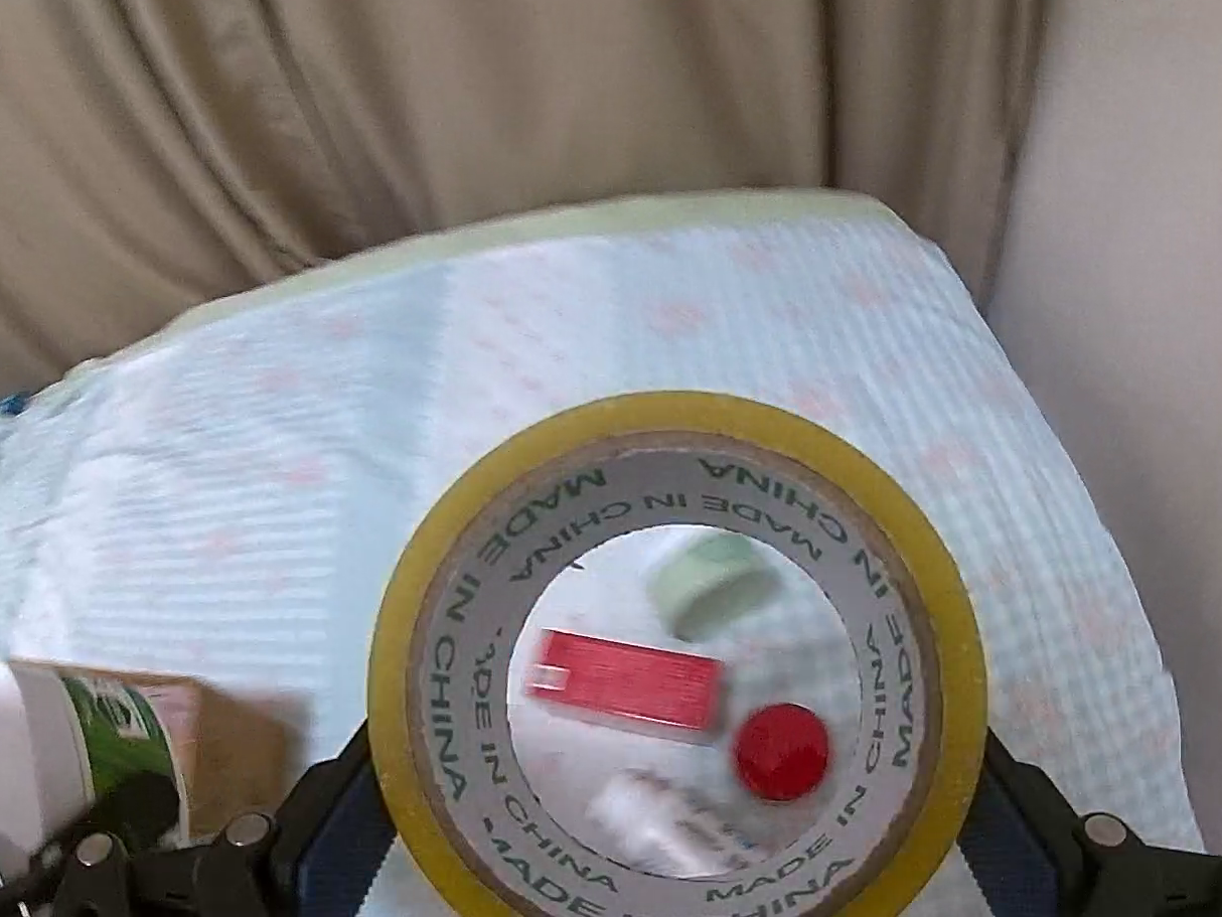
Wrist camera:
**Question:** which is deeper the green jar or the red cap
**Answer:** The green jar

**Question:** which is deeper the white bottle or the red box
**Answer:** The red box

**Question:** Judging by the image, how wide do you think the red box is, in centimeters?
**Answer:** Approx. 4.2 centimeters

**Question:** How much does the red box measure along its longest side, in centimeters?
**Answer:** Approx. 10.3 centimeters

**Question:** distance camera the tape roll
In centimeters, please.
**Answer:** Approx. 31.3 centimeters

